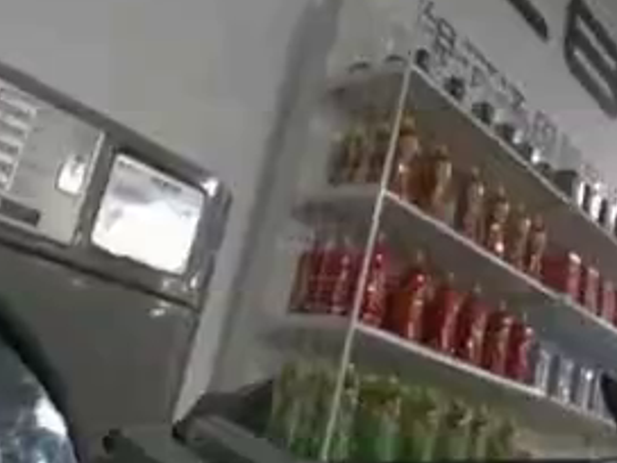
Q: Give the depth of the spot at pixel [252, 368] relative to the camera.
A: 1.92 m
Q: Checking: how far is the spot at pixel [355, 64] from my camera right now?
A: 2.11 m
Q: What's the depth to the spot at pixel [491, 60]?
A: 2.83 m
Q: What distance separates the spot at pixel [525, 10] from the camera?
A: 3.00 m
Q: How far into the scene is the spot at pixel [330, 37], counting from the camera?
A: 2.16 m
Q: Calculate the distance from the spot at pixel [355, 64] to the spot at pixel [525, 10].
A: 1.26 m
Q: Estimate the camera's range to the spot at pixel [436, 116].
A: 1.98 m
